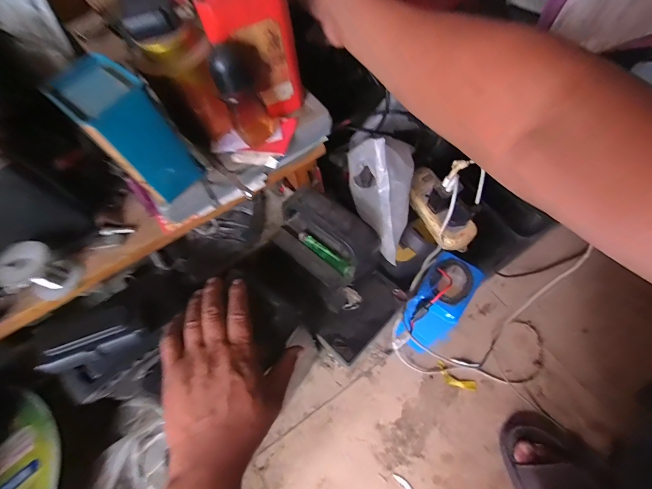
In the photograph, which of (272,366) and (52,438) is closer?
(272,366)

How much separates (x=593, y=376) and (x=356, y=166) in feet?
2.161

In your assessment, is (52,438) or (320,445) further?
(320,445)

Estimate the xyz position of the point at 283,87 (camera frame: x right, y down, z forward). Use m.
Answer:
(-0.050, -0.183, 0.378)

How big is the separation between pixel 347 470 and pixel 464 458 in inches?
8.56

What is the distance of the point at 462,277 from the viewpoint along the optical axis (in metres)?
0.465

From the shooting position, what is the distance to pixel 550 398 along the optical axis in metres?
0.638

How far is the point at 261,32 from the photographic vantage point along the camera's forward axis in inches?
12.65

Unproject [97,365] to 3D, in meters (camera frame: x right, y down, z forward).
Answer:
(-0.234, 0.124, 0.334)

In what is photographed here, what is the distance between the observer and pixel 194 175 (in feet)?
1.221

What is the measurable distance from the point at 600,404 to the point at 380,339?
0.428 metres

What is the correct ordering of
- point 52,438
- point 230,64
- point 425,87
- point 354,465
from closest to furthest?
1. point 425,87
2. point 230,64
3. point 52,438
4. point 354,465

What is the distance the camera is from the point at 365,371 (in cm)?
67.0

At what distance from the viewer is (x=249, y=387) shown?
0.302 meters

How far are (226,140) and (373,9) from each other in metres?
0.218

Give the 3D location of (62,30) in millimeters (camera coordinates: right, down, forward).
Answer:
(-321, -261, 396)

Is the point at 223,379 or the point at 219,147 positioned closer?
the point at 223,379

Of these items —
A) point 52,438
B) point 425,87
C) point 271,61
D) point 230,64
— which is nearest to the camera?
point 425,87

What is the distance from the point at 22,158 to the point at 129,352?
0.727 feet

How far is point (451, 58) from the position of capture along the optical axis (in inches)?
9.83

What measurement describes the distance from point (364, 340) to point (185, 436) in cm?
29.1

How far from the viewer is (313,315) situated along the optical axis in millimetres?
501

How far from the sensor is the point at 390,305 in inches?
20.46
